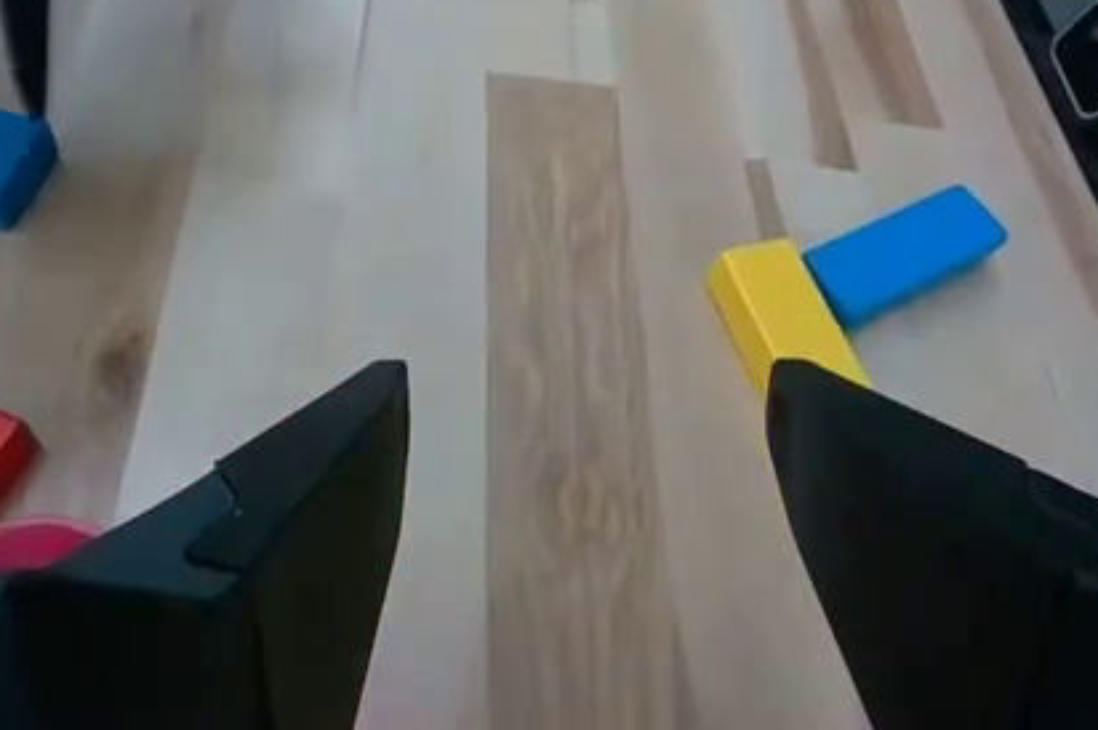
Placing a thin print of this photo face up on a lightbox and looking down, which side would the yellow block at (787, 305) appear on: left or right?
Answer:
Right
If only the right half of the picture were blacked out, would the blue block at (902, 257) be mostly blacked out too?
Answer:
Yes
